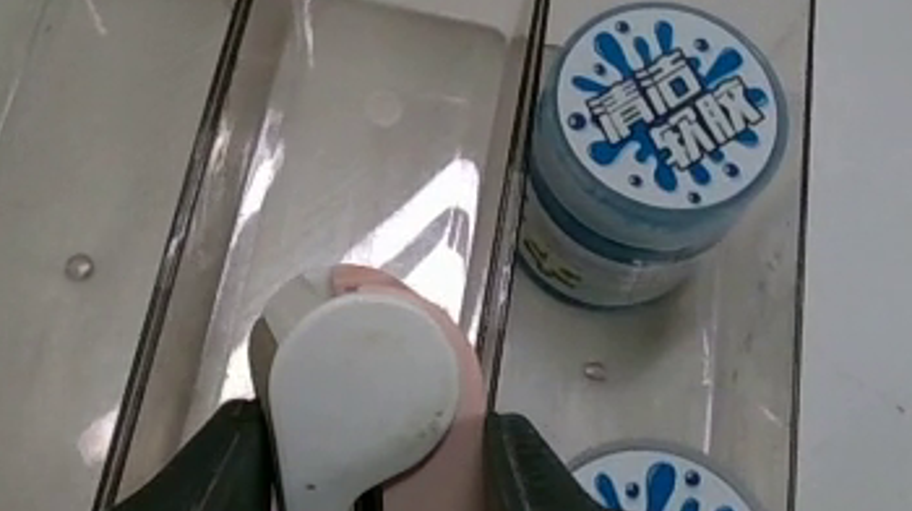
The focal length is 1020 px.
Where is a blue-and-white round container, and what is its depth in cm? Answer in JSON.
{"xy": [665, 116], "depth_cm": 26.1}
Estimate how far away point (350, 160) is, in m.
0.327
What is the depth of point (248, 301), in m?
0.308
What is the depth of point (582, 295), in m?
0.307
